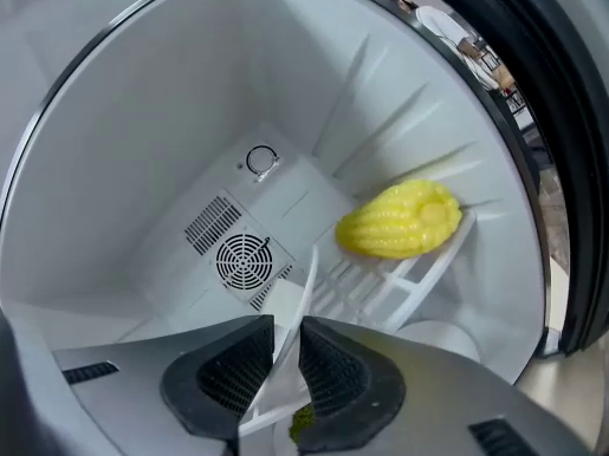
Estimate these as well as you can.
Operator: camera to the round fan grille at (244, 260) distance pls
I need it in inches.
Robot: ~9.7 in
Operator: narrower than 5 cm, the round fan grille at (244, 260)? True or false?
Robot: false
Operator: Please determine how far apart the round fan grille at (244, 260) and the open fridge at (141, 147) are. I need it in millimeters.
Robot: ~183 mm
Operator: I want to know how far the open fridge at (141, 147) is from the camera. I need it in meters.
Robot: ~0.128 m
